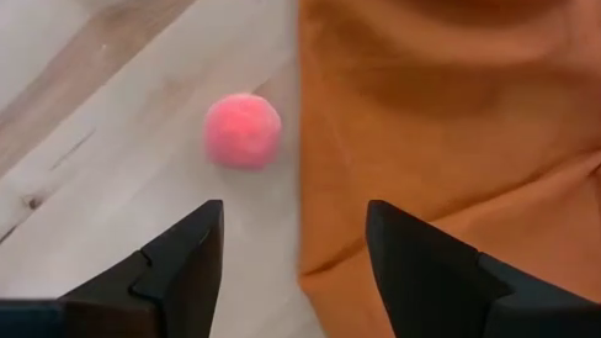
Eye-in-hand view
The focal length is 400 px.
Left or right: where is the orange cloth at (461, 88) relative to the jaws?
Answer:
From what I can see, right.
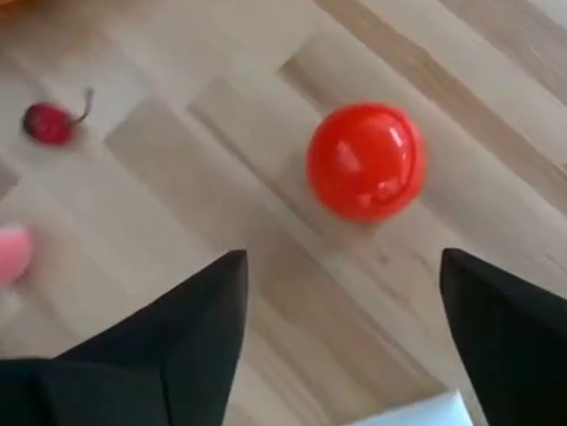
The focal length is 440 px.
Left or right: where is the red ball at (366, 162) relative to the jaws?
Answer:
From what I can see, right.
